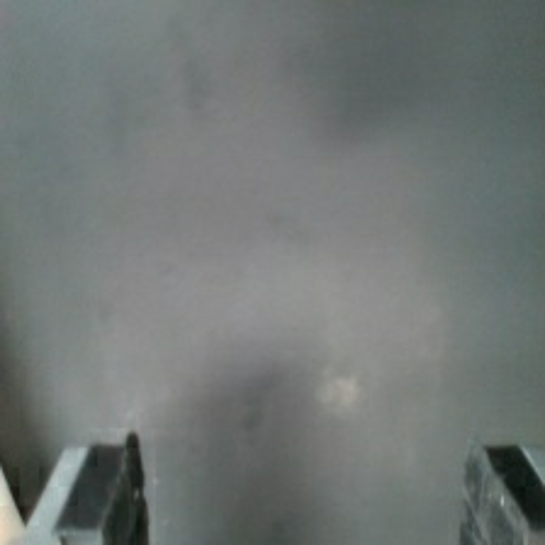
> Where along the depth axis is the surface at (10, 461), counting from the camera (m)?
about 0.141 meters
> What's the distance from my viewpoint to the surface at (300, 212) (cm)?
about 12.1 centimeters
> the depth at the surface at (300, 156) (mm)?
about 117 millimeters
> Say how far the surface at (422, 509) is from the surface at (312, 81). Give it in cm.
about 10.7 centimeters
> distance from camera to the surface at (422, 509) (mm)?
about 154 millimeters
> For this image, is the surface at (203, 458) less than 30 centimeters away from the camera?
yes
